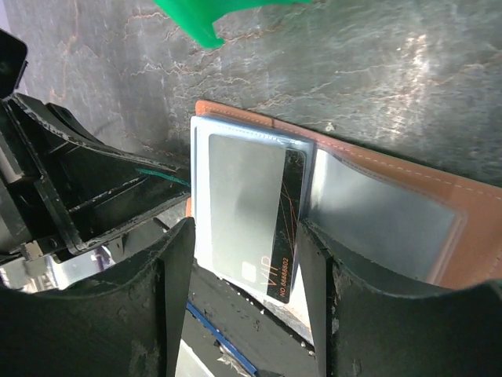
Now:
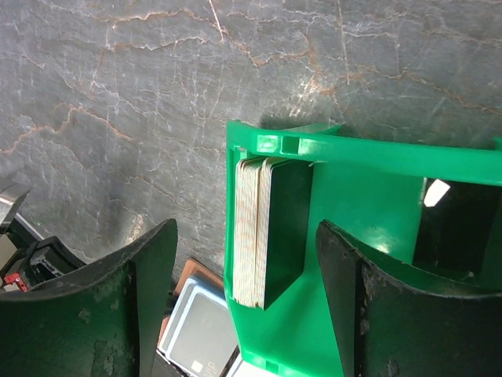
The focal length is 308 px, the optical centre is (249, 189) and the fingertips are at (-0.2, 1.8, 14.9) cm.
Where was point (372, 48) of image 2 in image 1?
out of view
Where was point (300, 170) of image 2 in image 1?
out of view
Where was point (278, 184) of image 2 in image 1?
out of view
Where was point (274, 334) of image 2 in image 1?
out of view
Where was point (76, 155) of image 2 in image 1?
[91, 48]
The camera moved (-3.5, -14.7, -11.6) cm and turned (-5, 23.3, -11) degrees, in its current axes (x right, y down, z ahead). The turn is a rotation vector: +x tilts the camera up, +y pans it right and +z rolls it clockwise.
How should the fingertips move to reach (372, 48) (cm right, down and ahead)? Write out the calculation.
Match in image 1: out of view, so can't triangulate
Depth: about 17.1 cm
Right of the camera = (x - centre x) * depth / focal length = (372 - 249) * 17.1 / 308 = 6.8 cm
Down from the camera = (y - centre y) * depth / focal length = (48 - 189) * 17.1 / 308 = -7.8 cm
Offset = (right, down, depth) - fingertips = (6.8, -7.8, 17.1) - (-0.2, 1.8, 14.9) = (7.0, -9.6, 2.2) cm
Between the fingers? no
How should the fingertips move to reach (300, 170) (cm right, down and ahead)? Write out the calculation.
Match in image 1: out of view, so can't triangulate
Depth: about 18.5 cm
Right of the camera = (x - centre x) * depth / focal length = (300 - 249) * 18.5 / 308 = 3.1 cm
Down from the camera = (y - centre y) * depth / focal length = (170 - 189) * 18.5 / 308 = -1.1 cm
Offset = (right, down, depth) - fingertips = (3.1, -1.1, 18.5) - (-0.2, 1.8, 14.9) = (3.3, -2.9, 3.6) cm
Between the fingers? no
